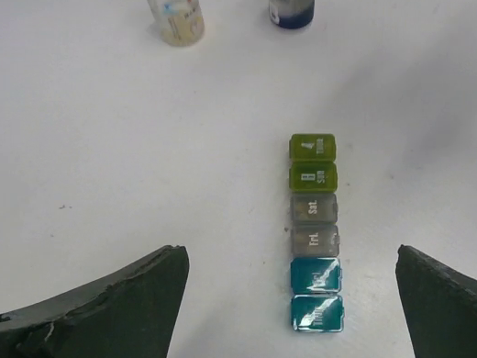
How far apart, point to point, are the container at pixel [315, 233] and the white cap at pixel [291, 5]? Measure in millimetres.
244 millimeters

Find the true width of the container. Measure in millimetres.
26 millimeters

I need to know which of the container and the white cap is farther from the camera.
the white cap

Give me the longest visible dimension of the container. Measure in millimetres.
38 millimeters

